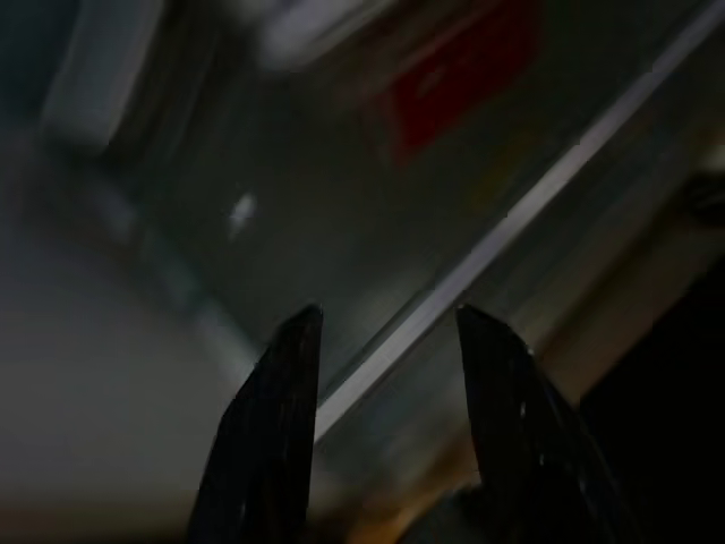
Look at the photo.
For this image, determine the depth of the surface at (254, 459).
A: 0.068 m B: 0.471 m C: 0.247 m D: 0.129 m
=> A
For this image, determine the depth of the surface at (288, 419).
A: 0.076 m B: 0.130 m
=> A
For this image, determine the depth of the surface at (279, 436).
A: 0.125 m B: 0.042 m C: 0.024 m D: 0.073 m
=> D
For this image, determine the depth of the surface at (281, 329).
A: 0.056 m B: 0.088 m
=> B
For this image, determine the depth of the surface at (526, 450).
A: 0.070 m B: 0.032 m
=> A
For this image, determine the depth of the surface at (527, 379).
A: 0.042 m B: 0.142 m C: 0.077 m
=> C
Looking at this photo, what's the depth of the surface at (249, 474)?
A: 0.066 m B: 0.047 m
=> A
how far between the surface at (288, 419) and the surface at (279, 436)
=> 0.004 m
